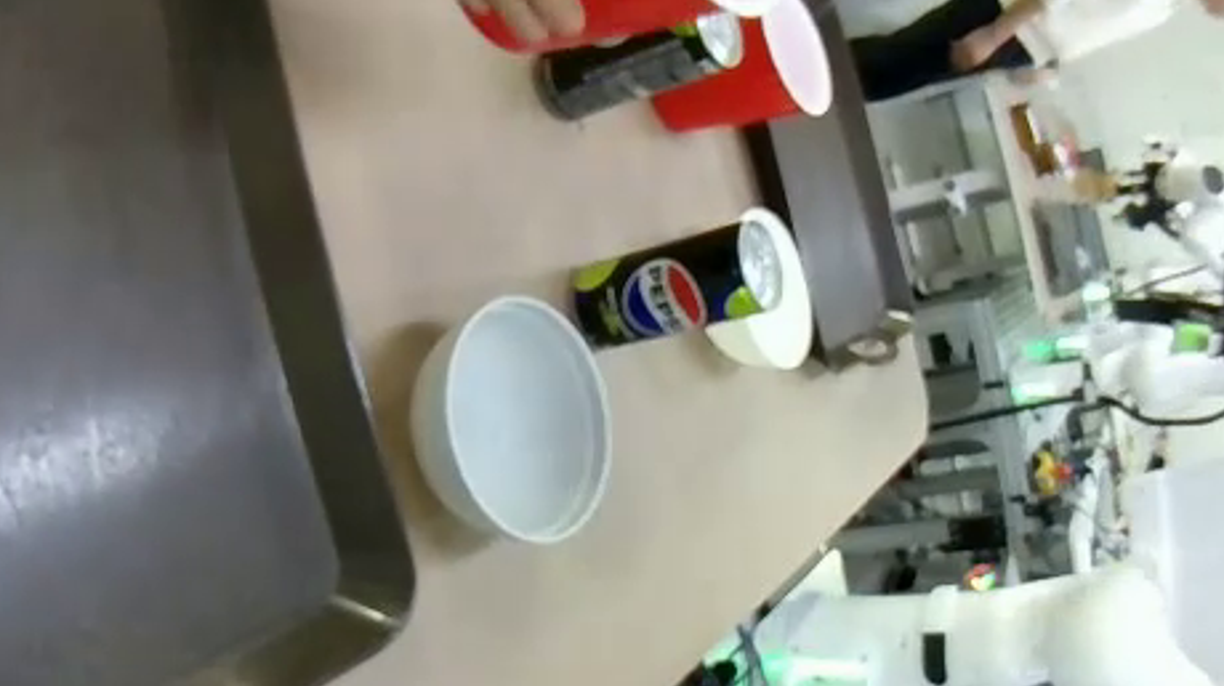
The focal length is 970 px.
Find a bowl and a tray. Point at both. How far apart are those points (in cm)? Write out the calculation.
Bowl: pixel (509, 402), depth: about 47.6 cm
Tray: pixel (75, 501), depth: about 31.4 cm
Offset in the image plane: about 15.1 cm
Depth offset = 47.6 - 31.4 = 16.2 cm
Distance = sqrt(offset in the image plane^2 + depth offset^2) = sqrt(15.1^2 + 16.2^2) = 22.1 cm
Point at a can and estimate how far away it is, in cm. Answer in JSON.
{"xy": [592, 78], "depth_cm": 51.6}
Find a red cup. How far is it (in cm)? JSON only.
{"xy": [780, 78], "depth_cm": 57.7}
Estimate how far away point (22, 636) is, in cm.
28.9
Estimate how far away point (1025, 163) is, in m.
1.92
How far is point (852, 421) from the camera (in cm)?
81.6
